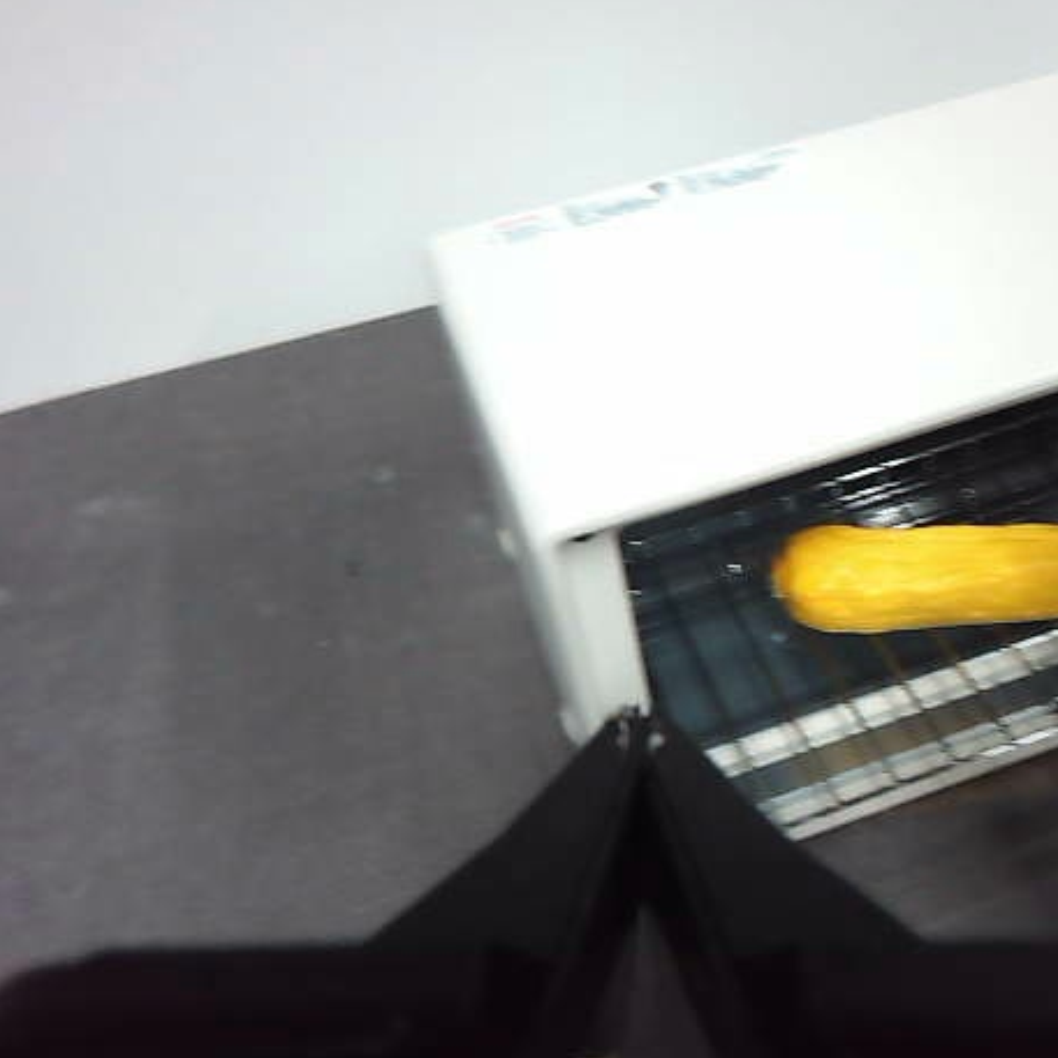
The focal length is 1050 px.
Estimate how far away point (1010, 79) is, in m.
0.797
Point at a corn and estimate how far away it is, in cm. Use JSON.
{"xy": [952, 575], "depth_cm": 39.1}
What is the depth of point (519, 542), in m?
0.379
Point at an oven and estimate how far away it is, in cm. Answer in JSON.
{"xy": [878, 274], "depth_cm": 38.0}
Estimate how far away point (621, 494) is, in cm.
31.1
